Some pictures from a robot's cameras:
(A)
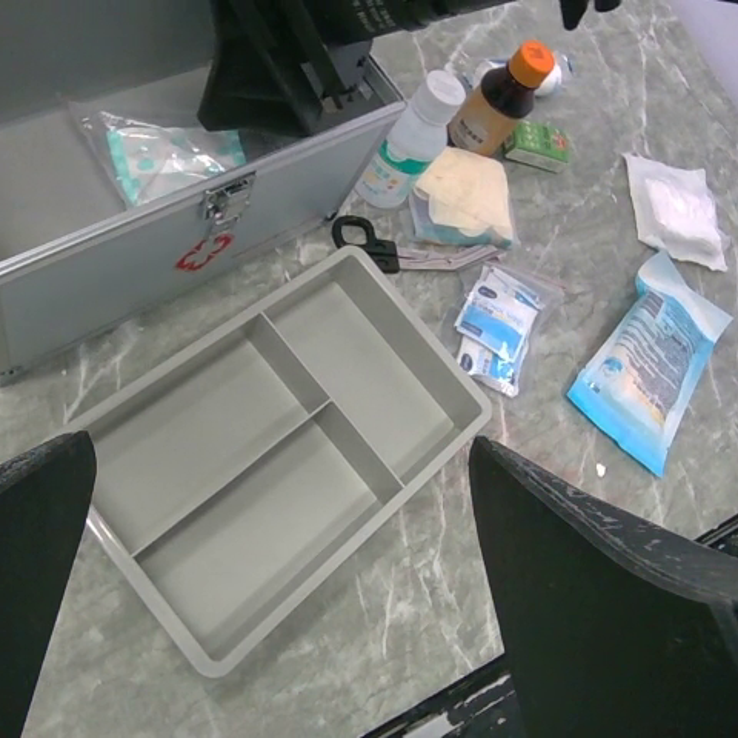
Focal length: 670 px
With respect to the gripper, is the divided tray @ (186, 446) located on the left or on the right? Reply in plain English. left
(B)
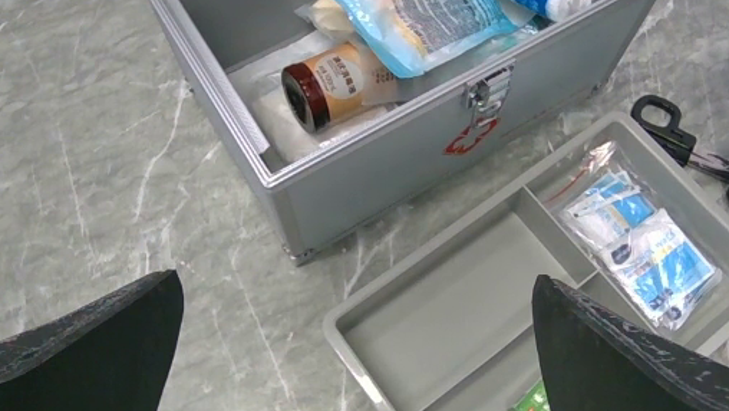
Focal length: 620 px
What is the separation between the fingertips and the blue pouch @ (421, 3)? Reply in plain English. 11.5 in from the fingertips.
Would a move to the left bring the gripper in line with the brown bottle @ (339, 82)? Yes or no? Yes.
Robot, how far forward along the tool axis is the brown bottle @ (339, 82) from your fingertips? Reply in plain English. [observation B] The brown bottle @ (339, 82): 8.5 in.
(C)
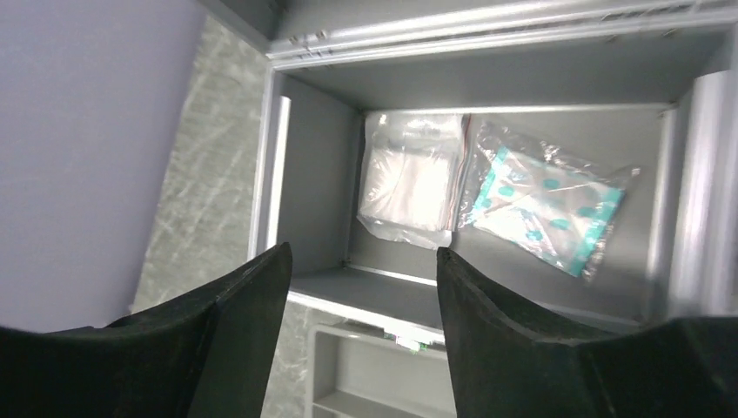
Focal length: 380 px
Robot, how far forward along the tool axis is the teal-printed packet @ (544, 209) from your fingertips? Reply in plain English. 3.7 in ahead.
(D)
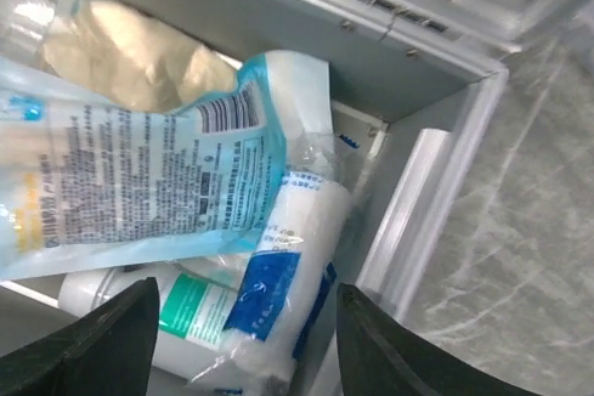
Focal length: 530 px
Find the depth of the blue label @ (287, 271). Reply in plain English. Approximately 8.1 in.
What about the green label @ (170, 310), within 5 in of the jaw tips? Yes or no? Yes.
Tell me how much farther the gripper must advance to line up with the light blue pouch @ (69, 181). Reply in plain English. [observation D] 2.5 in or so.
